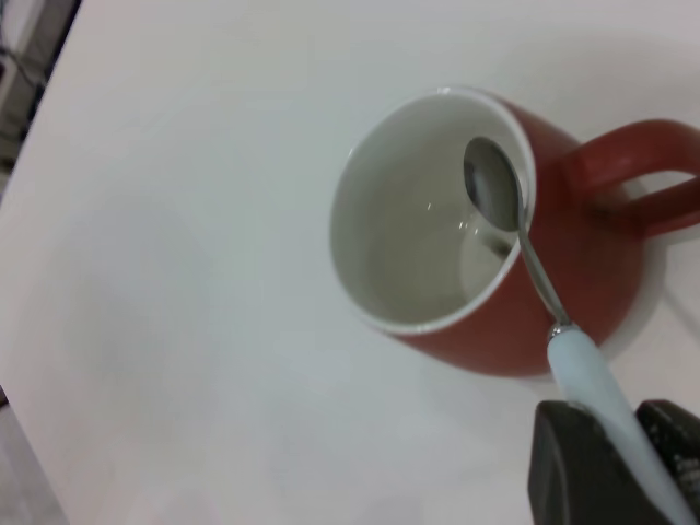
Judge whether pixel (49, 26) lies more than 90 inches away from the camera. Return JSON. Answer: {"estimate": false}
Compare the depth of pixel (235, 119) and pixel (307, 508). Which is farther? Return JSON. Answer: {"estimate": "pixel (235, 119)"}
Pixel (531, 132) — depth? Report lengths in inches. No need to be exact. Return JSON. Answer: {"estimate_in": 7}
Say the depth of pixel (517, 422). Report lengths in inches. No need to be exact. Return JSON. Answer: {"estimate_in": 10}
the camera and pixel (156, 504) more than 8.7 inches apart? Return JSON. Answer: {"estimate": true}
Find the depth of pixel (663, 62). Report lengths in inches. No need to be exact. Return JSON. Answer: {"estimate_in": 10}
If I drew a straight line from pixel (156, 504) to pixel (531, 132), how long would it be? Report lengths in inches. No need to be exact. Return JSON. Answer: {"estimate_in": 13}
